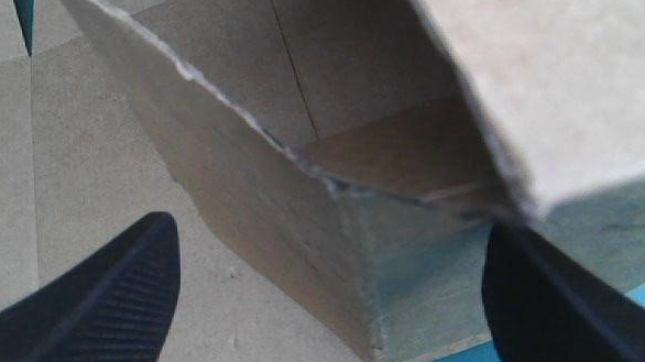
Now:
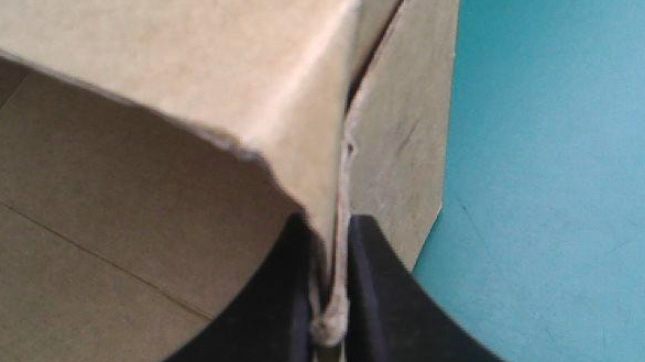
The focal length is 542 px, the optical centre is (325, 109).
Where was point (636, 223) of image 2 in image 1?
out of view
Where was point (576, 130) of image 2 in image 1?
out of view
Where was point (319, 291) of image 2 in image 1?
on the gripper
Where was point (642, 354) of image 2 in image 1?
out of view
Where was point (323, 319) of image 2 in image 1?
moved
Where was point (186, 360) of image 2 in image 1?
on the gripper
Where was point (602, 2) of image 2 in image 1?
out of view
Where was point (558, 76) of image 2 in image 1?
out of view
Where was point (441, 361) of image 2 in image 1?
on the gripper
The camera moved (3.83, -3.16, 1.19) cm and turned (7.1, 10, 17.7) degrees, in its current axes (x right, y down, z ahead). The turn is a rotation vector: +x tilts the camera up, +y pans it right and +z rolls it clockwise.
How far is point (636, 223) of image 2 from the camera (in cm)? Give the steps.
In image 1: out of view, so can't triangulate
Depth by eye ≈ 25.9 cm
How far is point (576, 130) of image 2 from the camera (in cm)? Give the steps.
In image 1: out of view, so can't triangulate
Depth by eye ≈ 28.5 cm
